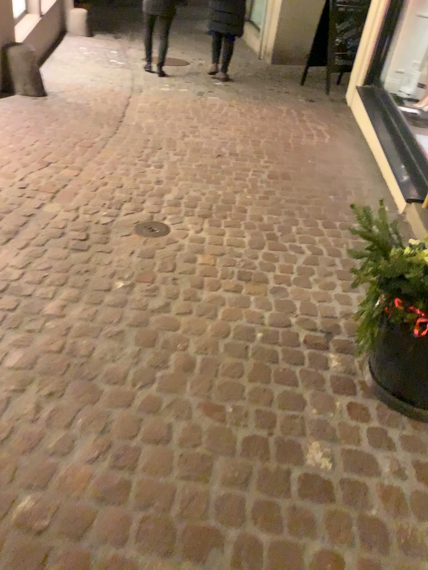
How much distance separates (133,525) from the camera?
1.22m

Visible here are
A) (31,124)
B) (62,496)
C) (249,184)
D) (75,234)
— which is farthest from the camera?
(31,124)

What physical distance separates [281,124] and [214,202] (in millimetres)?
2210

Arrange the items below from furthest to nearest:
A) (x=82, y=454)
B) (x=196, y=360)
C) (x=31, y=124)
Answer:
(x=31, y=124) > (x=196, y=360) > (x=82, y=454)

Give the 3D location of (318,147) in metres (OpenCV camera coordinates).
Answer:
(0.97, -1.21, 4.31)

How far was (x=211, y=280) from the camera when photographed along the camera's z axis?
2.26 meters

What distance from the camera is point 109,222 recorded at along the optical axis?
8.79 feet

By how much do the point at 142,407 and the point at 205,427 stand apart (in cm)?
22

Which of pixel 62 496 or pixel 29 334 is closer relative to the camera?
pixel 62 496

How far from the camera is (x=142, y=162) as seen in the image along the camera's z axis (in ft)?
11.7

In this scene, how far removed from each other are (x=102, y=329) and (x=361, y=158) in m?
3.13

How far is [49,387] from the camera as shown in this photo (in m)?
1.59

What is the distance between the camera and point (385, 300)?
156 cm

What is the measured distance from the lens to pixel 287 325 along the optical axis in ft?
6.65

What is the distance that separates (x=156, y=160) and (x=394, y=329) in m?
2.56

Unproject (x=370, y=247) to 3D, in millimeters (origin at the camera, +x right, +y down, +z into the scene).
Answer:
(531, -107, 1594)

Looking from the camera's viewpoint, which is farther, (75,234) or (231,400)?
(75,234)

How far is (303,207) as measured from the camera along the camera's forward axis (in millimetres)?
3121

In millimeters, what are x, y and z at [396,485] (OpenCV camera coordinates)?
(546, 615, 1402)

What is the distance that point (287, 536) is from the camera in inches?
48.7

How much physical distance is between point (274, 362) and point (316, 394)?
0.20m

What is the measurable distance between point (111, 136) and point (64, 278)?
2.25 meters
